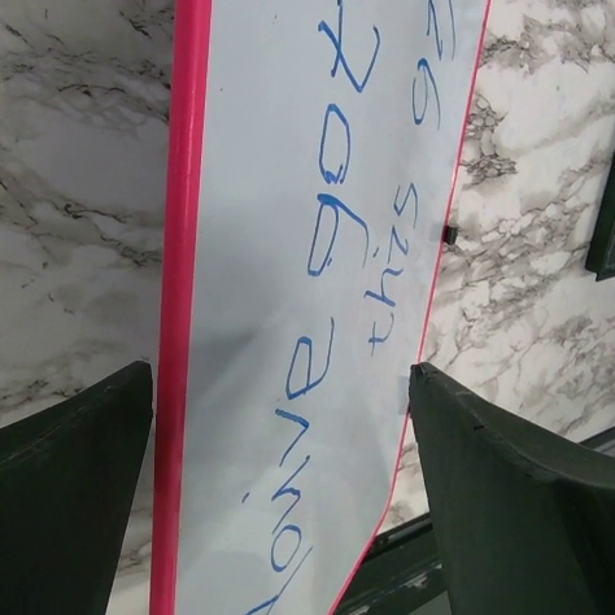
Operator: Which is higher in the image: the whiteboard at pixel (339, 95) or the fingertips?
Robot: the whiteboard at pixel (339, 95)
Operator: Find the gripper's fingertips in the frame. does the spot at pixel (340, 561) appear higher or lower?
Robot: lower
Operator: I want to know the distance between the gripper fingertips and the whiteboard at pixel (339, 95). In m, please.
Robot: 0.092
